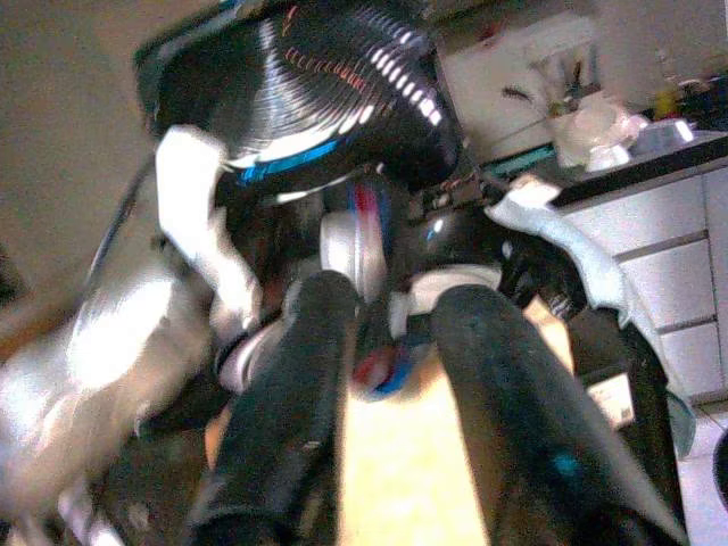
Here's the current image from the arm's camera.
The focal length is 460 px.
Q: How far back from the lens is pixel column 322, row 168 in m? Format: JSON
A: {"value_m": 0.693}
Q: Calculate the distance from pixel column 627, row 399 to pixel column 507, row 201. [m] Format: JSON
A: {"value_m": 0.273}
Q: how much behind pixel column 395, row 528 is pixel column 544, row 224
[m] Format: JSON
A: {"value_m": 0.099}
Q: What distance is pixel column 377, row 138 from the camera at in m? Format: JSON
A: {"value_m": 0.674}
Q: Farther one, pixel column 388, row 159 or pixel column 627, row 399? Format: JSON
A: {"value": "pixel column 388, row 159"}
